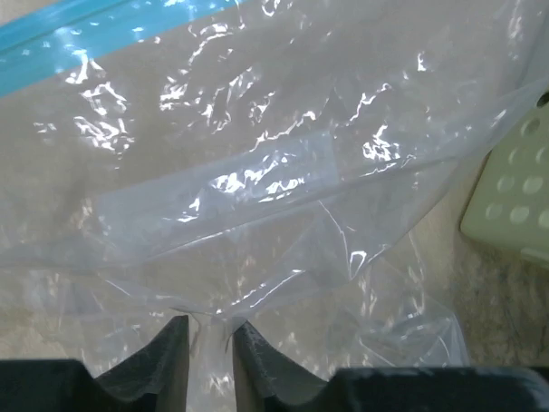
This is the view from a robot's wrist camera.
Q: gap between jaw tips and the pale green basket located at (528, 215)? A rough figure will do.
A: roughly 15 cm
